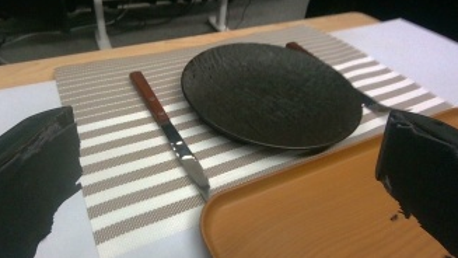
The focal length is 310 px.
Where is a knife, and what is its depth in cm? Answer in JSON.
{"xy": [185, 156], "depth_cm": 28.8}
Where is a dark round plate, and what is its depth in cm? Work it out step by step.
Location: (265, 93)
Endpoints: (181, 79), (360, 112)
Size in pixels = sqrt((360 - 181)**2 + (112 - 79)**2) = 182 px
Real size ~ 20.2 cm
Distance from the camera = focal length * real size / size in pixels = 310 * 20.2 / 182 = 34.4 cm
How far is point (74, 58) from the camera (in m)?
0.465
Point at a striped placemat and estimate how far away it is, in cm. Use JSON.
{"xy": [143, 202], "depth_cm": 25.1}
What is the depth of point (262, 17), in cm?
223.0
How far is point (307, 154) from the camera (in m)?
0.304
